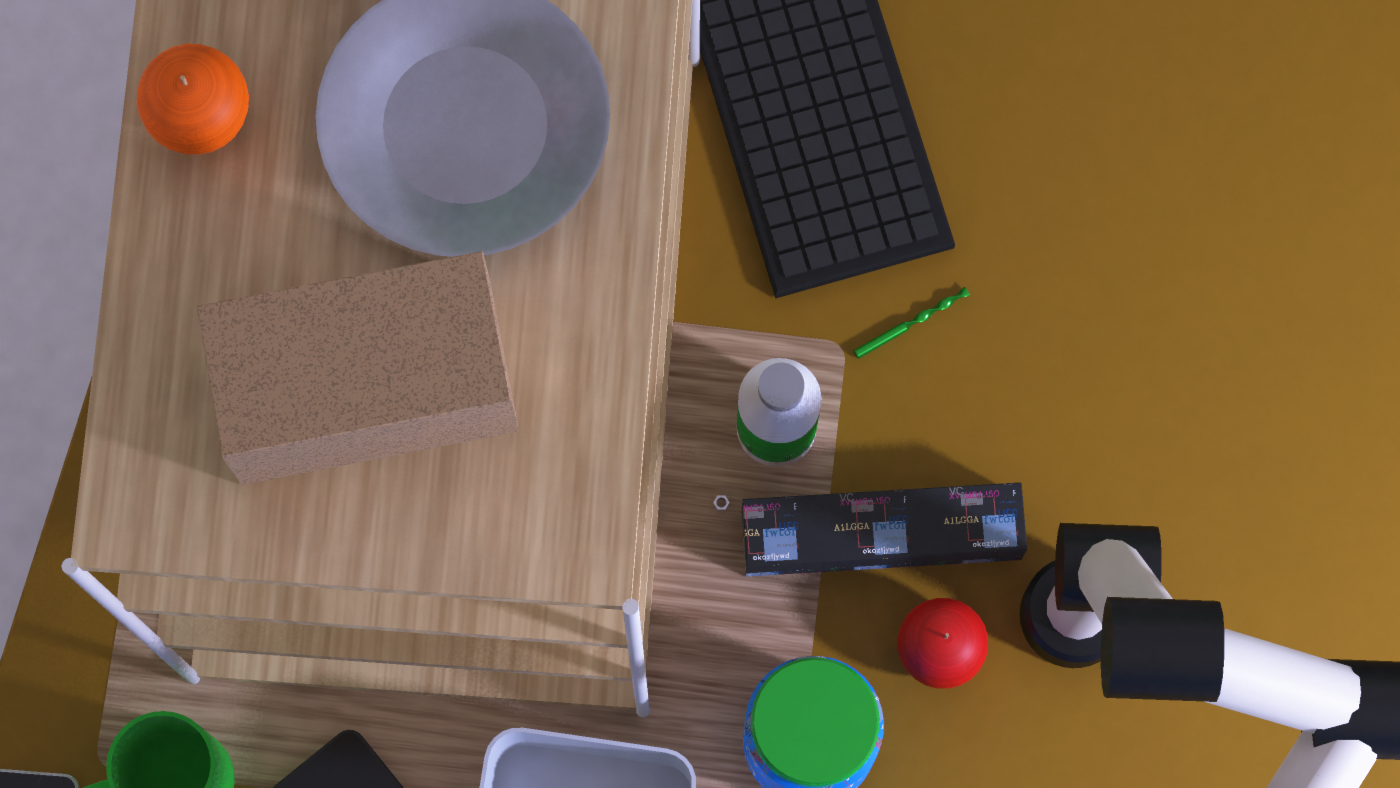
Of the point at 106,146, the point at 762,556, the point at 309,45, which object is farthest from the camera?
the point at 106,146

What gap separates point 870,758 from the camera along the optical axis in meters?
2.116

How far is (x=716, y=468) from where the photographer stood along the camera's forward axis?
225.4 cm

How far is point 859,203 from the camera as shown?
2282mm

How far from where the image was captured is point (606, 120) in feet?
5.954

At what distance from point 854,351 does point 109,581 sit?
1.751ft

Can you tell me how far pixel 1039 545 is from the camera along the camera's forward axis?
224.4 cm

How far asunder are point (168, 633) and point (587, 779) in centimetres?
31.2

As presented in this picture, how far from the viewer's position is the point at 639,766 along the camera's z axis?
2206 mm

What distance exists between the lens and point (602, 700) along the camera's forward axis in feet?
7.238

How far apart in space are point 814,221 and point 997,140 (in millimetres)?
146

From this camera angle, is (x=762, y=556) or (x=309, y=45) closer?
(x=309, y=45)

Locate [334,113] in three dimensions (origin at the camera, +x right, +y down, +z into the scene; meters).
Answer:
(-0.203, -0.156, 1.820)

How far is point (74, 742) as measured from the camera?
2.213 metres

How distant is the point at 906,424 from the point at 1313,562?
29.3 centimetres

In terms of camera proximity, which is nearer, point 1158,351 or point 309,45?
point 309,45

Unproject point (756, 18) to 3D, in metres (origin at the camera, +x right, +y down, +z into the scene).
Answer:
(0.040, -0.264, 2.308)
